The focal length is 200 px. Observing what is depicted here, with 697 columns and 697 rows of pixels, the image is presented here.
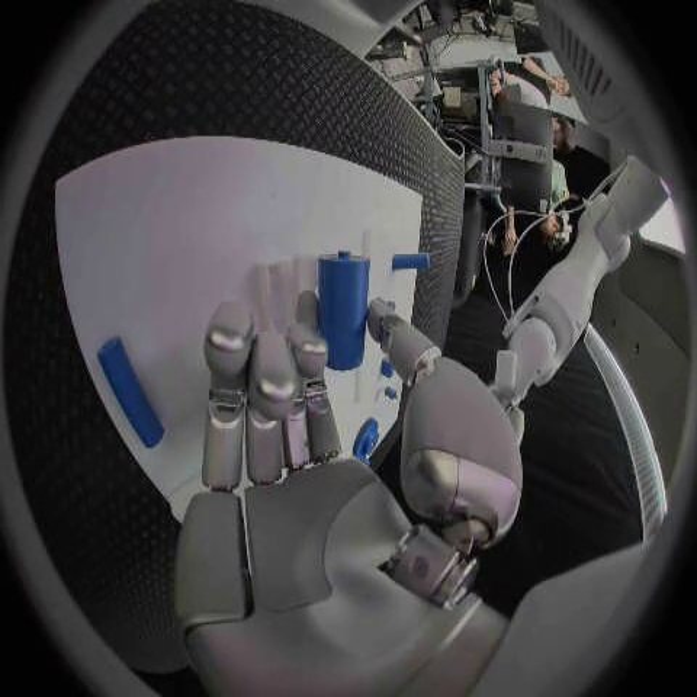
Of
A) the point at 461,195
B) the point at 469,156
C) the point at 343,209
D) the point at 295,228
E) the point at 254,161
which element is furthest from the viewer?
the point at 469,156

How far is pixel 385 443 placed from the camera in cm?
44.6

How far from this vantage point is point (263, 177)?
0.10 metres

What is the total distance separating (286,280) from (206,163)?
0.269 ft

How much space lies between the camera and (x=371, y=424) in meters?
0.30

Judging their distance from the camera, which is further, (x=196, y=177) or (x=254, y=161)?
(x=254, y=161)

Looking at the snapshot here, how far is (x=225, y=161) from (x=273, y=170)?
3.2 centimetres

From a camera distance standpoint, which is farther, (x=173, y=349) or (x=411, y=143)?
(x=411, y=143)

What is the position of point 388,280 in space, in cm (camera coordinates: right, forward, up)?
(5.7, 23.5, 6.7)

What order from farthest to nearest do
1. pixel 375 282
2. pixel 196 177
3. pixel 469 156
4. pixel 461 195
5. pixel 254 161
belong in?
pixel 469 156
pixel 461 195
pixel 375 282
pixel 254 161
pixel 196 177

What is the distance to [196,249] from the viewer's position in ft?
0.28

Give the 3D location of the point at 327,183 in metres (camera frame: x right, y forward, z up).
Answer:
(-0.013, 0.135, 0.105)

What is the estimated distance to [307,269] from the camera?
0.14 metres

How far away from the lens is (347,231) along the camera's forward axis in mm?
165

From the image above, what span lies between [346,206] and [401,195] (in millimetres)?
109

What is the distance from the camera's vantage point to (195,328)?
94mm

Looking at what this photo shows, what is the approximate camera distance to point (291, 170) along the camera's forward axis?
0.11 m

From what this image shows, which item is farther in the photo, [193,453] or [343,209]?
[343,209]

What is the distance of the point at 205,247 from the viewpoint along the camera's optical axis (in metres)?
0.09

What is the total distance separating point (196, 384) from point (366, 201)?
0.19 metres

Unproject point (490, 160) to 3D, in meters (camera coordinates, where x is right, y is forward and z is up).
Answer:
(0.867, 0.748, 0.885)

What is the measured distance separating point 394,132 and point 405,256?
0.427 ft

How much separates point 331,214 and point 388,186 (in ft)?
0.32
